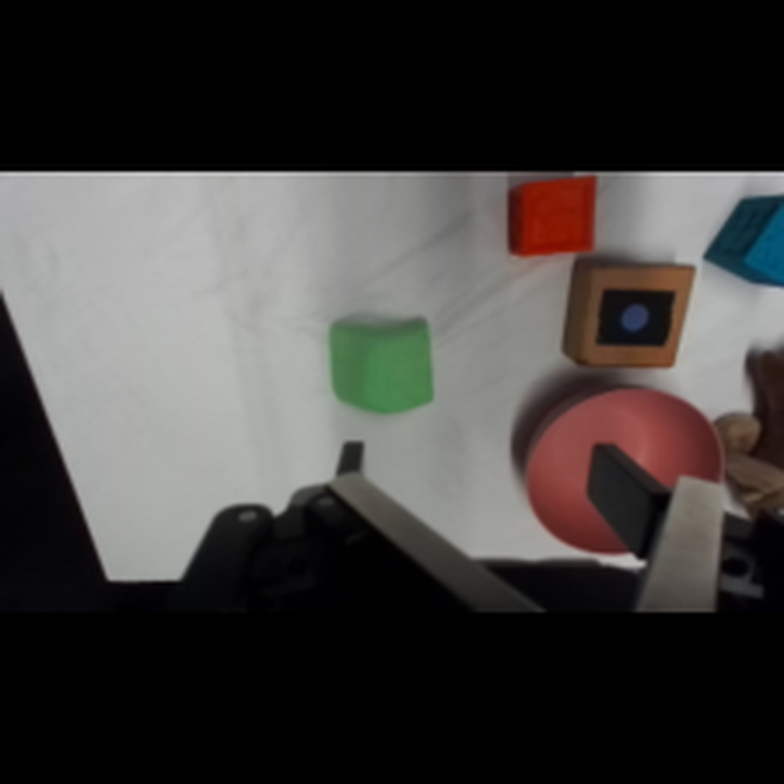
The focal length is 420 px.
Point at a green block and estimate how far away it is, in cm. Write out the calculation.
Pixel: (379, 365)
Edges: (330, 364), (432, 364)
Span in the image = 432 - 330 = 102 px
Actual span ~ 10.0 cm
Distance from the camera = focal length * actual span / span in the image = 420 * 10.0 / 102 = 41.2 cm
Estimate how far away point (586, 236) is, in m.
0.336
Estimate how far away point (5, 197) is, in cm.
39.4
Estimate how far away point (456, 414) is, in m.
0.447
